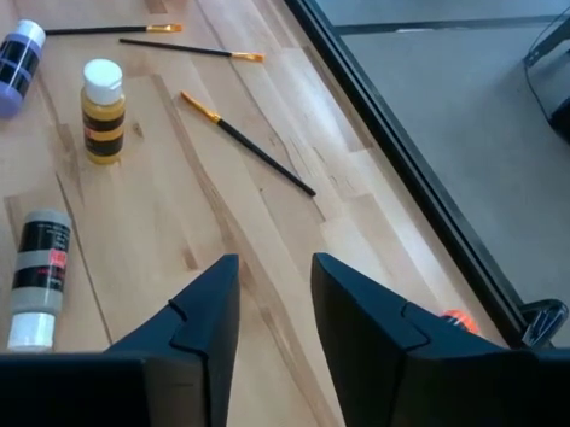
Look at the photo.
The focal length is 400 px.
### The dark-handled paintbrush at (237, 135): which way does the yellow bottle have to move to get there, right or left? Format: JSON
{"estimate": "right"}

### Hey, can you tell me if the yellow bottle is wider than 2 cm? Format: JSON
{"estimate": true}

